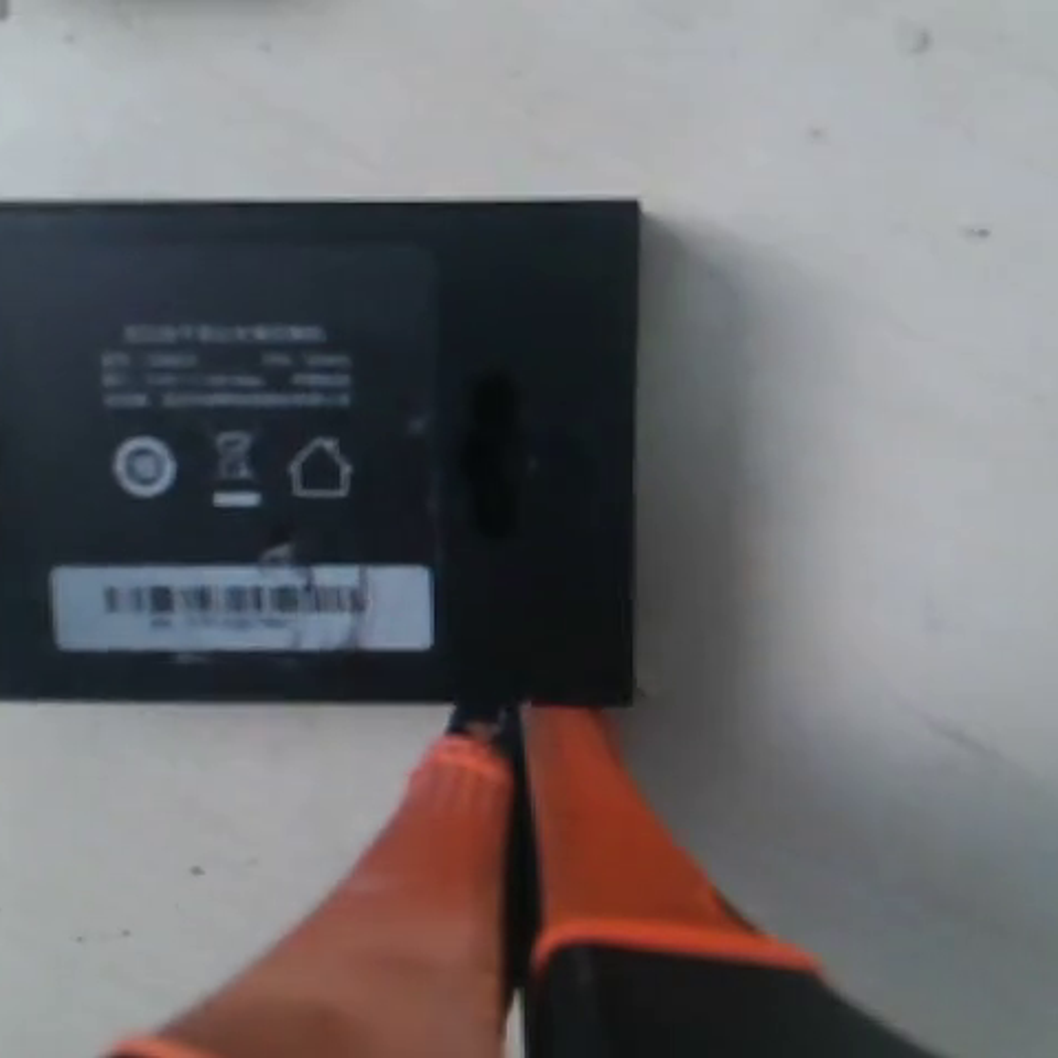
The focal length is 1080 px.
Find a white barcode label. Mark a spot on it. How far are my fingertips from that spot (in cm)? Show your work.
Where the fingertips would meet: pixel (523, 775), depth ≈ 12.0 cm
White barcode label: pixel (241, 611), depth ≈ 11.4 cm
Ahead = object depth - fingertip depth = 11.4 - 12.0 = -0.6 cm
Right of the fingertips ≈ -2.9 cm
Down from the fingertips ≈ -1.9 cm
Distance = √(ahead² + right² + down²) = √((-0.6)² + (-2.9)² + (-1.9)²) = 3.5 cm
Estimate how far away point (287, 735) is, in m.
0.141
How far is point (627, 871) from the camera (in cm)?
8.1
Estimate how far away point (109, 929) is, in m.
0.149
